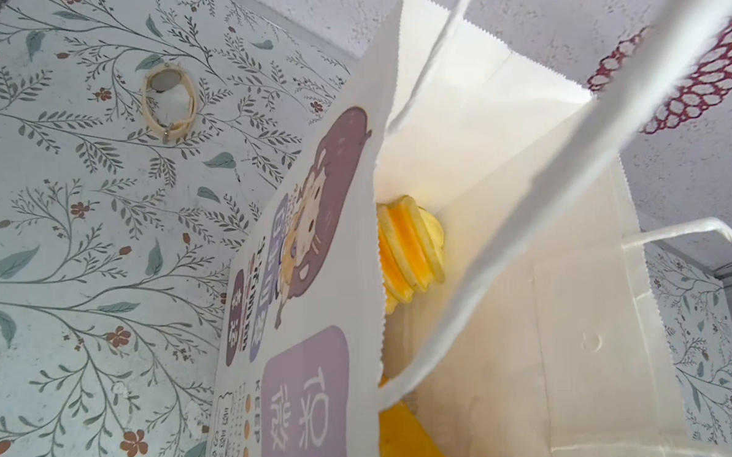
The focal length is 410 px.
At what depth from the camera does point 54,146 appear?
34.3cm

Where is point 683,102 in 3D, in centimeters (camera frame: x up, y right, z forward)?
(15.3, 42.0, 59.5)

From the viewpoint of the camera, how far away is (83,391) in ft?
0.918

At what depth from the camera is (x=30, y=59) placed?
0.364 metres

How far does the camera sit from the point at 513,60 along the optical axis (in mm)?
187

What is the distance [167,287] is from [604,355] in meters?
0.314

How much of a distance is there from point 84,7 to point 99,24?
2.1 centimetres

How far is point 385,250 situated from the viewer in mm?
264

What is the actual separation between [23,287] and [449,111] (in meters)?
0.320

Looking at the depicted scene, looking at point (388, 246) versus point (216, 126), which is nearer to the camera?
point (388, 246)

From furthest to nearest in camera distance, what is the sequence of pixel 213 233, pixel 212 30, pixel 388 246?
pixel 212 30 → pixel 213 233 → pixel 388 246

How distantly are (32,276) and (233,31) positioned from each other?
32.8cm

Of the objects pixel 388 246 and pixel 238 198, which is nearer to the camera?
pixel 388 246

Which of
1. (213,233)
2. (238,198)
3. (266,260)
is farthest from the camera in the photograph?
(238,198)

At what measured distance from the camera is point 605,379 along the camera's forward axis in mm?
165

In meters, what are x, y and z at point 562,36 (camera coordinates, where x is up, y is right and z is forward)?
(0.218, 0.239, 0.548)

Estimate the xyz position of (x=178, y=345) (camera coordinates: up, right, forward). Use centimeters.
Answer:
(-9.1, -15.5, 32.3)

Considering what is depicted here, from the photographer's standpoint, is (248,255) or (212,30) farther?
(212,30)

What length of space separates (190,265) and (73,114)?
163mm

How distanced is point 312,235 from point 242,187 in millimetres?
281

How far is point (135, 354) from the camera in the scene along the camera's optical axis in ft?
1.002

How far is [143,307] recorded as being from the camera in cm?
32.2

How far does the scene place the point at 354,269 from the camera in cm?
11.5
